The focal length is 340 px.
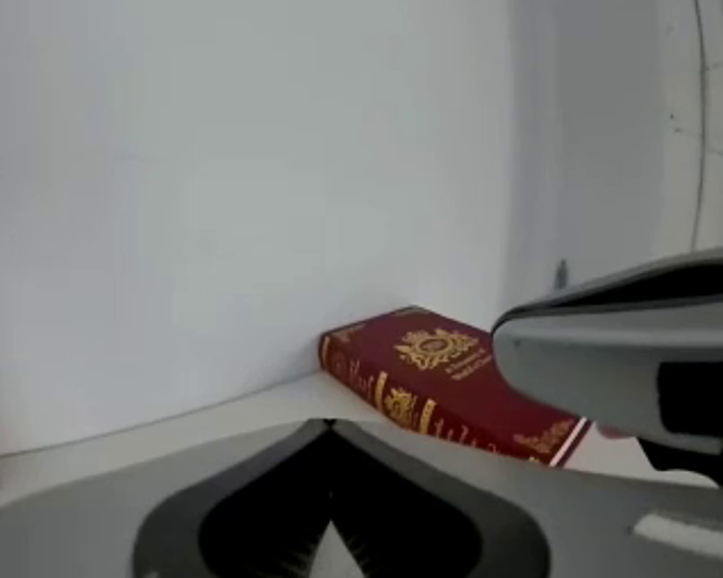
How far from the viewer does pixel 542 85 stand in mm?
693

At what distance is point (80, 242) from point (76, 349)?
0.095m

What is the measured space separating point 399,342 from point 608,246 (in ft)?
2.457

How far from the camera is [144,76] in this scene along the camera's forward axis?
0.734 ft

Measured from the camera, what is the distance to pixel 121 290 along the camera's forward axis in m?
0.259

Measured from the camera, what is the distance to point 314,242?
0.383 meters

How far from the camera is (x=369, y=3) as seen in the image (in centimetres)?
34.6

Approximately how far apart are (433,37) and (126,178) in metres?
0.458

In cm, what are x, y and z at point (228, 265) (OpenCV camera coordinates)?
(-13.0, -2.2, 32.1)

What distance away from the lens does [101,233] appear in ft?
0.779

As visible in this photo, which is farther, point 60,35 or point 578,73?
point 578,73

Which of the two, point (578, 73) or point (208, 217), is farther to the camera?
point (578, 73)

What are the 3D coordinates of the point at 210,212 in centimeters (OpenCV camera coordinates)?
(-14.1, -7.0, 29.7)

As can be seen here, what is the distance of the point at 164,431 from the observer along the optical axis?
0.294 meters

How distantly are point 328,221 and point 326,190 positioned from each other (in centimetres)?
3.7

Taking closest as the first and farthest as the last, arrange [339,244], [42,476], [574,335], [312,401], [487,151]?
1. [574,335]
2. [42,476]
3. [312,401]
4. [339,244]
5. [487,151]

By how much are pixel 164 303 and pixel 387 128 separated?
33.5cm

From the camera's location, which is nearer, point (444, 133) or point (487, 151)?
point (444, 133)

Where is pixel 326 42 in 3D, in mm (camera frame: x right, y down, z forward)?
(-35, -275, 325)

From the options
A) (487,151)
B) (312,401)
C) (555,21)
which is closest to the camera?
(312,401)

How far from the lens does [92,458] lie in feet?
0.793

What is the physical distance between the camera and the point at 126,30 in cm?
20.0

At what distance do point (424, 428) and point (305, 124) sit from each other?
0.326 m
